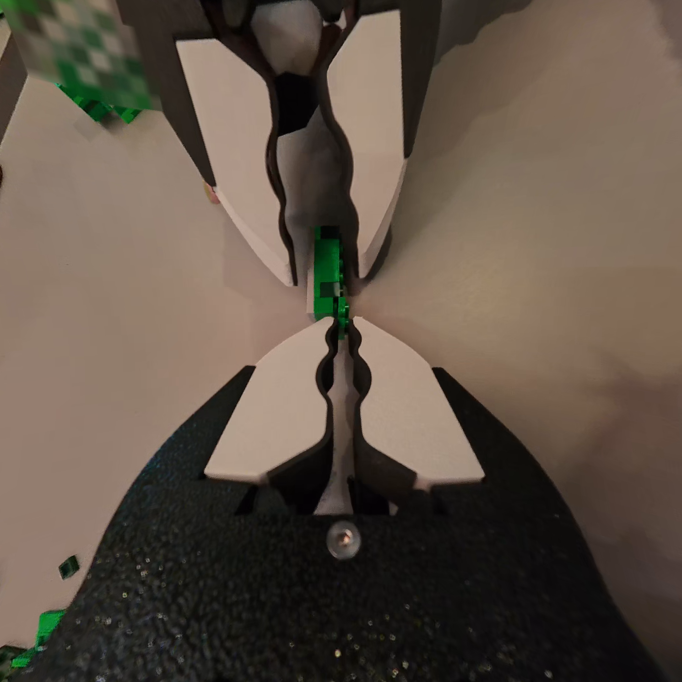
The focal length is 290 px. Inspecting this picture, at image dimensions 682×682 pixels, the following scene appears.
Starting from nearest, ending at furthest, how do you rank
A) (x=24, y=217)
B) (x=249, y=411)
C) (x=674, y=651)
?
(x=249, y=411) → (x=674, y=651) → (x=24, y=217)

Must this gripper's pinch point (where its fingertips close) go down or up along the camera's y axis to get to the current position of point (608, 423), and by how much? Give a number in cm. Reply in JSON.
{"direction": "down", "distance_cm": 4.5}

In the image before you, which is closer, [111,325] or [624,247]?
[624,247]

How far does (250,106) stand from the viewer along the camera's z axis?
100 millimetres

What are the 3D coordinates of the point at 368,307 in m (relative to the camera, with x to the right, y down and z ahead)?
(0.015, -0.018, 0.156)

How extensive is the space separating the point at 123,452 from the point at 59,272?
5.62 inches

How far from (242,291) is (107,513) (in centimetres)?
14.5

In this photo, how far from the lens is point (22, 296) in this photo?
0.681 feet

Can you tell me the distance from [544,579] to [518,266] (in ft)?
0.451

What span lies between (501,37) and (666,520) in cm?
26.5

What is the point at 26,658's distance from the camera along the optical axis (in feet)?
0.468

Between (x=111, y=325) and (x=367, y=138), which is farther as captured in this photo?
(x=111, y=325)

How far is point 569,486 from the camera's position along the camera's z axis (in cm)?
12.1

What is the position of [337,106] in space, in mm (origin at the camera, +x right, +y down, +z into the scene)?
(-1, -84, 102)

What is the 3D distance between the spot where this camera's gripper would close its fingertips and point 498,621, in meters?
0.116

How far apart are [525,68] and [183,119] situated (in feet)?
0.635

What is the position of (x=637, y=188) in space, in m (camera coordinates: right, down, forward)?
(0.146, -0.075, 0.141)

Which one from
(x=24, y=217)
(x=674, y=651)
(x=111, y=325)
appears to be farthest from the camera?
(x=24, y=217)

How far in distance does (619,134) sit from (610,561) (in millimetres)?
201

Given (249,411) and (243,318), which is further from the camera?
(243,318)

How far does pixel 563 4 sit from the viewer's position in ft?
0.559

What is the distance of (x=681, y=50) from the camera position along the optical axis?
0.151 m

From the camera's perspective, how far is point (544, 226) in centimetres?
14.6

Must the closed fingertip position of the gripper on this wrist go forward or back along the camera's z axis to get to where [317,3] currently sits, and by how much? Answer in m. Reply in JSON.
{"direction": "back", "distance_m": 0.053}

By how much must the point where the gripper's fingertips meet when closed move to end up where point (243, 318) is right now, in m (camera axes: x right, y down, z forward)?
(-0.058, -0.005, 0.025)

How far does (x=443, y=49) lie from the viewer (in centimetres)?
18.1

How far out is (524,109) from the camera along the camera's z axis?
0.530 feet
